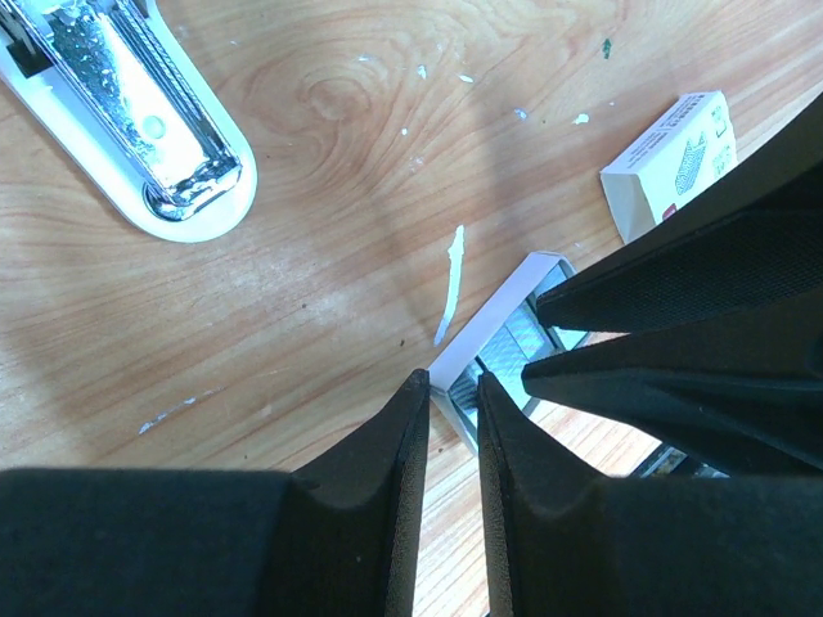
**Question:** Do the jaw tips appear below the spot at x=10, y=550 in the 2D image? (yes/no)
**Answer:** No

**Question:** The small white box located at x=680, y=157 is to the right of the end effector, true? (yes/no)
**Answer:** Yes

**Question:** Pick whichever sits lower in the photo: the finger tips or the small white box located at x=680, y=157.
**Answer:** The finger tips

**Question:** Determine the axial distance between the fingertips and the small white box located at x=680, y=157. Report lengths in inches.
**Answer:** 3.1 in

